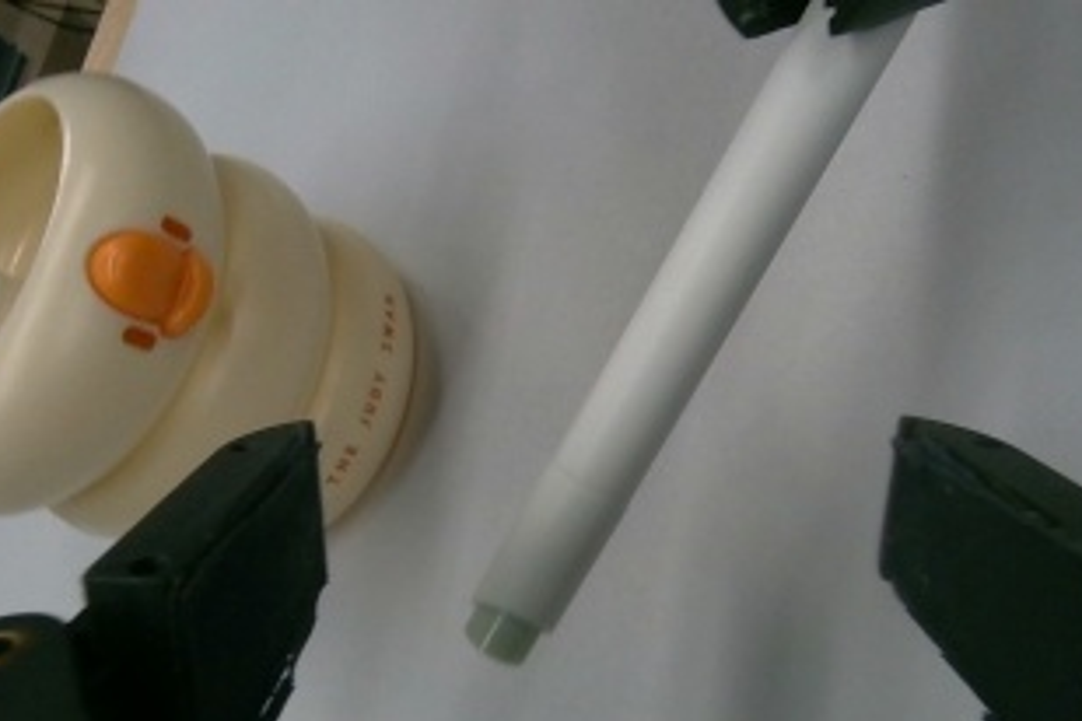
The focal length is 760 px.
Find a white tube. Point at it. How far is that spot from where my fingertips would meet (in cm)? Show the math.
Where the fingertips would meet: pixel (590, 470), depth ≈ 11.4 cm
White tube: pixel (828, 71), depth ≈ 9.3 cm
Forward = object depth − fingertip depth = 9.3 − 11.4 = -2.1 cm
Right of the fingertips ≈ 2.8 cm
Down from the fingertips ≈ -5.1 cm
Straight-line distance = √(forward² + right² + down²) = √((-2.1)² + 2.8² + (-5.1)²) = 6.2 cm
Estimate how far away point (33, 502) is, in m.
0.155
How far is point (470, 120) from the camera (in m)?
0.238
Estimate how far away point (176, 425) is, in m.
0.161
